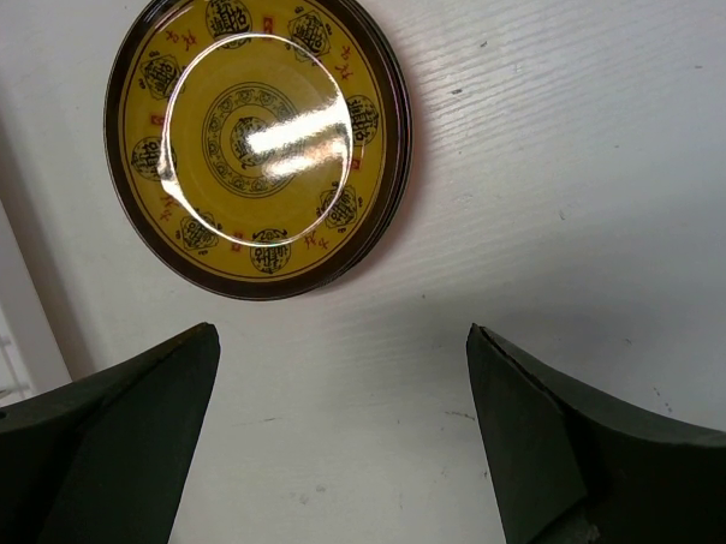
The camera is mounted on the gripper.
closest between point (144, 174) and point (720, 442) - point (720, 442)
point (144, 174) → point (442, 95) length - 15.6 centimeters
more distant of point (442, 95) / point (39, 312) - point (39, 312)
